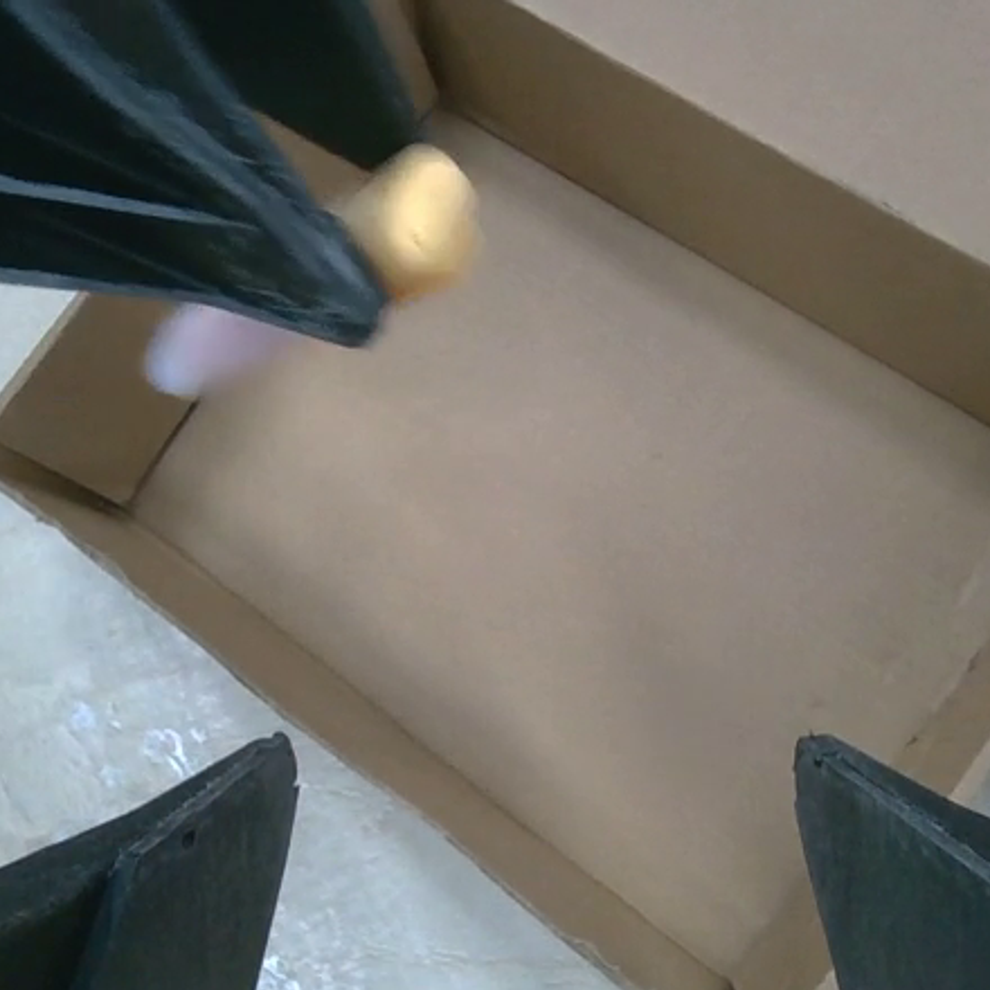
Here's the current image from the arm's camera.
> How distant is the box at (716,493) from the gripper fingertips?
roughly 165 millimeters
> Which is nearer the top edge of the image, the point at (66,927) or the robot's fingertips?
the robot's fingertips
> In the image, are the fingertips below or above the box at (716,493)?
below
